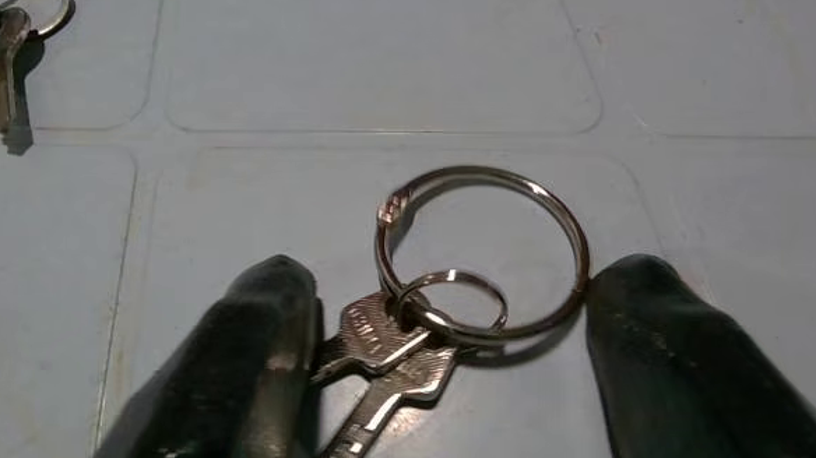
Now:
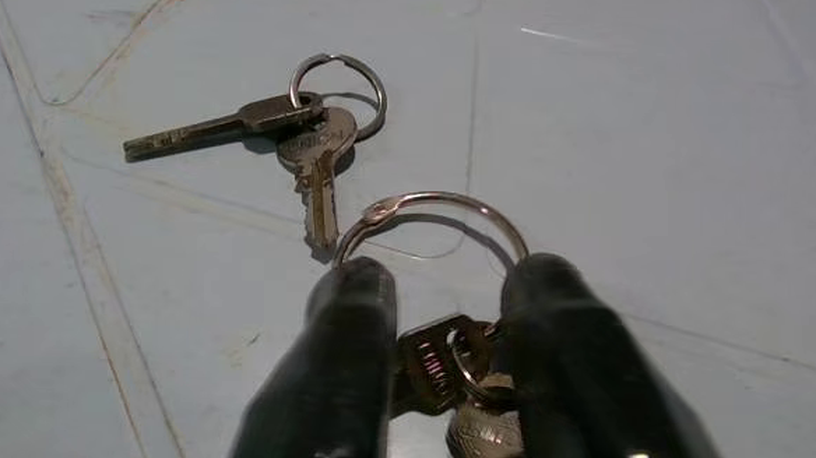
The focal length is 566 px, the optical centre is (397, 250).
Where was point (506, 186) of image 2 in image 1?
[192, 43]
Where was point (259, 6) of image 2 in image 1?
out of view
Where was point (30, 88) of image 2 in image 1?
out of view
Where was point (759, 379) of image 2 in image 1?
[404, 157]
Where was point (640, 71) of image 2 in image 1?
out of view
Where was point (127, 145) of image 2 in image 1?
out of view
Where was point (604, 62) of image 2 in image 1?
out of view
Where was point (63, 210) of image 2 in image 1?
out of view
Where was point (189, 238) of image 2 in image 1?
out of view
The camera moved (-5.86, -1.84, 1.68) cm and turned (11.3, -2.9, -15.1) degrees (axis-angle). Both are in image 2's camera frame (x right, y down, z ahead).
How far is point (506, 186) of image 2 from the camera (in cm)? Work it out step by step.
Same point in image 1: (192, 43)
Lens distortion: small
Corrected for the turn = (192, 43) rotated by (-11.3, 2.9, 15.1) degrees = (276, 125)
Shift in x = 276 - 506 = -230 px
Pixels from centre = 276 - 397 = -121 px
Depth = (focal length * move right - pixels from centre * move ahead) / shift = (566 * (-5.86) - (-121) * 1.68) / (-230) = (-3316.76 - (-203.28)) / (-230) = -3113.48 / (-230) = 13.5 cm
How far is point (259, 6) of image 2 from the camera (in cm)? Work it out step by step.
Same point in image 1: out of view, so can't triangulate
Depth by eye: about 18.6 cm
